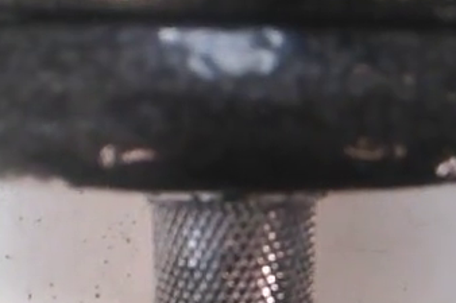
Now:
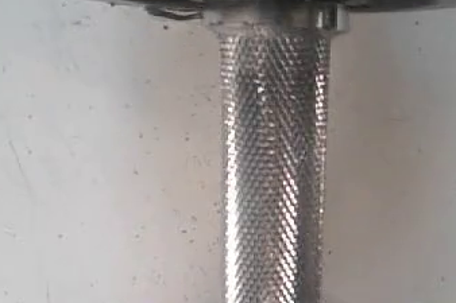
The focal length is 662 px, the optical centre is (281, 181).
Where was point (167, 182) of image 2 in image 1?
out of view
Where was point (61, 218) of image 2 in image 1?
out of view
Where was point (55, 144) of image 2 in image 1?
out of view
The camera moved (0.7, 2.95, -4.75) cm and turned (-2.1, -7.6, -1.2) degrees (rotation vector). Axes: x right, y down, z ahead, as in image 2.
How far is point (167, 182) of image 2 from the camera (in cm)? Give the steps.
Match in image 1: out of view, so can't triangulate
Depth by eye ≈ 19.7 cm
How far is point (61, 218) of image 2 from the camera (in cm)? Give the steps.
Match in image 1: out of view, so can't triangulate
Depth by eye ≈ 19.7 cm
